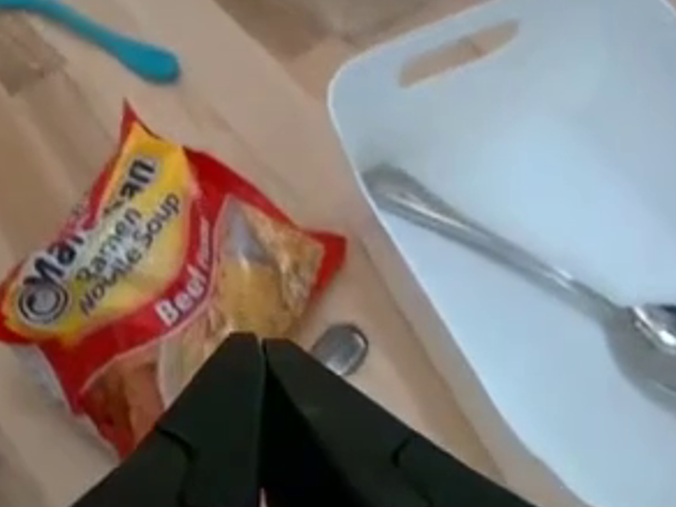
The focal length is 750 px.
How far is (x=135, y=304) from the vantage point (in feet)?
0.941

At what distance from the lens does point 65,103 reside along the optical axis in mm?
403

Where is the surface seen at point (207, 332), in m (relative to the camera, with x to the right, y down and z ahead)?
(-0.053, 0.031, 0.297)

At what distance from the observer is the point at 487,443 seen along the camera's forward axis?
30.8 centimetres

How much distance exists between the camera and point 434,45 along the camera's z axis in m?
0.323

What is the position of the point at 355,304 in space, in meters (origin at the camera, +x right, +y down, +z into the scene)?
(0.006, 0.023, 0.348)

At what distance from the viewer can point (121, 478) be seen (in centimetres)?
6.3

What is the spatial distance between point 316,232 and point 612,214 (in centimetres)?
13.2

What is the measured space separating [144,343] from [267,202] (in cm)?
9.7

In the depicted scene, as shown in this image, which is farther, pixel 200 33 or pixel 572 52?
pixel 200 33

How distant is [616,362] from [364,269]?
109mm

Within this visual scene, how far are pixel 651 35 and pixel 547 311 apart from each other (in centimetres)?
11.9

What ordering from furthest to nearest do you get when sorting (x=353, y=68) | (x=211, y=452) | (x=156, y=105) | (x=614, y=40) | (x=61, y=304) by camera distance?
(x=156, y=105), (x=614, y=40), (x=353, y=68), (x=61, y=304), (x=211, y=452)

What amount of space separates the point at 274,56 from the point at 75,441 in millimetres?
230

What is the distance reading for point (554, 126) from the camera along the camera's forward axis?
38.4 cm

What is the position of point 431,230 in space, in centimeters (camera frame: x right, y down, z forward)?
(4.1, -1.1, 36.3)

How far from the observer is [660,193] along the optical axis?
14.23 inches

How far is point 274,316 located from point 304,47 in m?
0.174

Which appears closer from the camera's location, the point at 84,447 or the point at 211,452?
the point at 211,452

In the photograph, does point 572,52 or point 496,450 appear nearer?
point 496,450

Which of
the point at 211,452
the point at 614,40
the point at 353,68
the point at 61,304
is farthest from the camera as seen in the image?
the point at 614,40

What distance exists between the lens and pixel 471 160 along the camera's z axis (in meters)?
0.377

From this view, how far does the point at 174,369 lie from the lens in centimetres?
29.1
